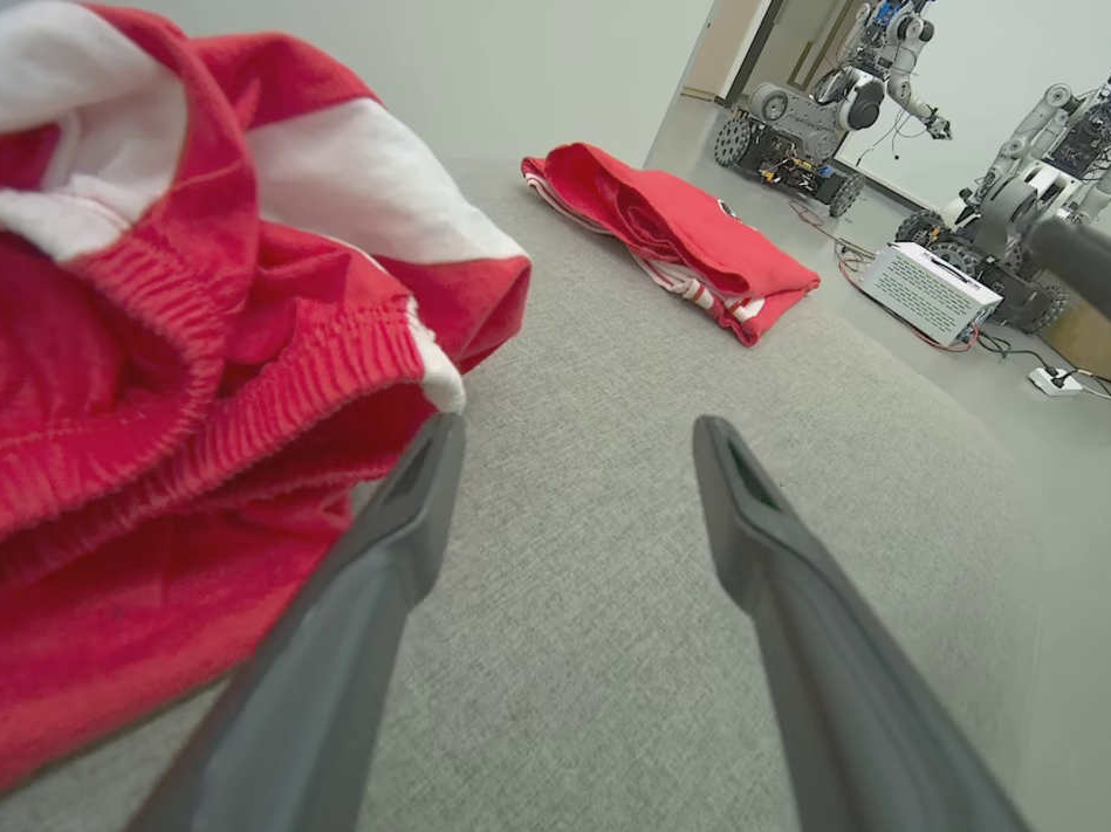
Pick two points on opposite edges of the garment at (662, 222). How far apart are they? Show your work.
True size: about 18.3 cm
Edge pixels: (559, 146), (782, 311)
Size in pixels = sqrt((782 - 559)^2 + (311 - 146)^2) = 277 px
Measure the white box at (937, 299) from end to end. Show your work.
True size: about 33.9 cm
Edge pixels: (874, 260), (976, 323)
Size in pixels = sqrt((976 - 874)^2 + (323 - 260)^2) = 120 px
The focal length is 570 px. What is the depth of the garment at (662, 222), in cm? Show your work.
Depth = focal length * true size / size in pixels = 570 * 18.3 / 277 = 37.7 cm
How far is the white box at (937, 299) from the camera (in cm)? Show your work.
Depth = focal length * true size / size in pixels = 570 * 33.9 / 120 = 161.0 cm
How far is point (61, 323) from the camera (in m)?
0.09
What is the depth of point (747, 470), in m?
0.09
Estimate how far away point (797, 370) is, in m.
0.34
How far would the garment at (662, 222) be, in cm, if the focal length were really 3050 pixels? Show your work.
Depth = focal length * true size / size in pixels = 3050 * 18.3 / 277 = 201.5 cm
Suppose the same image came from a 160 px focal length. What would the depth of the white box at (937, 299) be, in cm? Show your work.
Depth = focal length * true size / size in pixels = 160 * 33.9 / 120 = 45.2 cm
